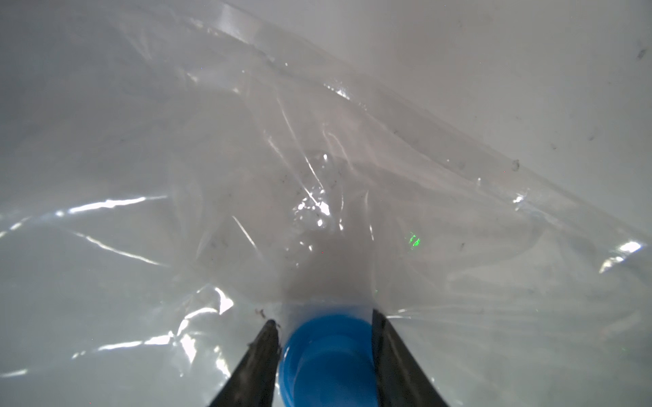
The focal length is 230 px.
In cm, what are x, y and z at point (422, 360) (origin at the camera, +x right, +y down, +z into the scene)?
(4.8, 7.4, 11.2)

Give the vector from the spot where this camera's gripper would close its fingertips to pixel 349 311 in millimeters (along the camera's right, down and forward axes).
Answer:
(12, 0, 15)

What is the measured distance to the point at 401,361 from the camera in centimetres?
7.0

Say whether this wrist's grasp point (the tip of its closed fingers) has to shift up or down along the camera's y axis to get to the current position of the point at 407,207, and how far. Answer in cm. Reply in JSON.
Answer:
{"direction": "up", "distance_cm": 4.7}

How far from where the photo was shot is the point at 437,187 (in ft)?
0.372

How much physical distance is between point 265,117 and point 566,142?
0.154 meters

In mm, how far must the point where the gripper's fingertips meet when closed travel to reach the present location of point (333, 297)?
16

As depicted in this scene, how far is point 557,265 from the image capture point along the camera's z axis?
0.117 metres

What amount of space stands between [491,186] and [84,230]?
0.633ft

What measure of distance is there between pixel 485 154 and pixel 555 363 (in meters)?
0.107

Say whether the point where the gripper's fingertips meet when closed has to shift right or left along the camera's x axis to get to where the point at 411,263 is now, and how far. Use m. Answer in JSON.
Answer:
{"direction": "right", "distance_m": 0.042}

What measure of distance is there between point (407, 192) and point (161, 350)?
13.4 centimetres

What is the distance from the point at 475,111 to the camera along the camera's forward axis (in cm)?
11.5

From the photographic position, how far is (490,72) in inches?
4.57

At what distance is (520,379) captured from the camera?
11.6 cm

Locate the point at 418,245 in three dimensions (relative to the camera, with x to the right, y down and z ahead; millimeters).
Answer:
(46, 21, 113)

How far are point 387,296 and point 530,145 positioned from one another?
0.103 m

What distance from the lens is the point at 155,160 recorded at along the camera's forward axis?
0.342 feet

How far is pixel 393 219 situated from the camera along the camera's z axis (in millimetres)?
112

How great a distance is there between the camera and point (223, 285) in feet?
0.348

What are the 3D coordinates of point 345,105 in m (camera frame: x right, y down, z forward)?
(0.010, -0.042, 0.111)

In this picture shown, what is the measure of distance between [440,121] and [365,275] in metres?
0.081
